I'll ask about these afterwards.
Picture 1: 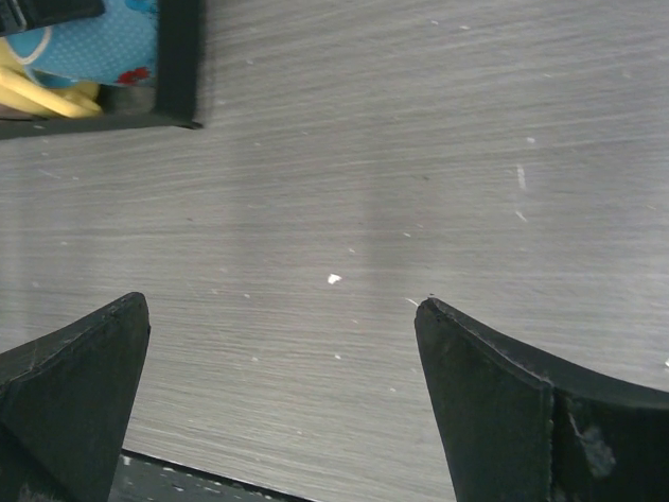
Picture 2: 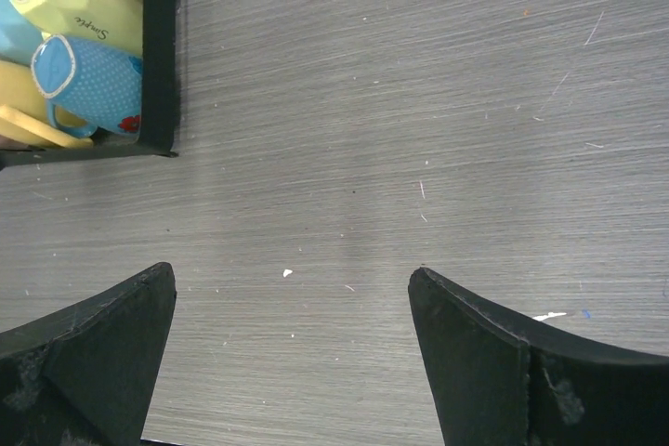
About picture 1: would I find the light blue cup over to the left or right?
left
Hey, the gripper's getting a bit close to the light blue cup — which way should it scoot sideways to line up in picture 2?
left
